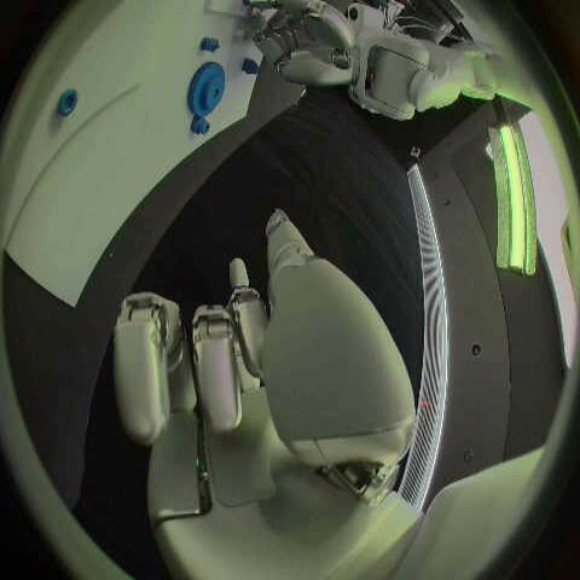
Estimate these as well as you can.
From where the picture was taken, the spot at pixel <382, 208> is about 118 cm away.
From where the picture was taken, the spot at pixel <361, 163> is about 126 cm away.
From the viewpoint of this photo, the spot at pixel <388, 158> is 176 cm away.
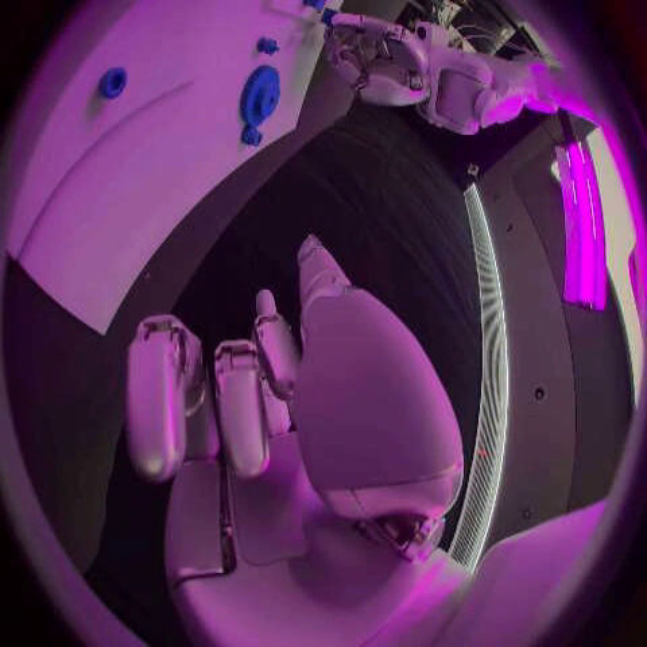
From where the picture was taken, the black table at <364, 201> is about 88 cm away.
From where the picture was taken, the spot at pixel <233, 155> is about 17 cm away.
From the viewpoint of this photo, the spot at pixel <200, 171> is 14 cm away.
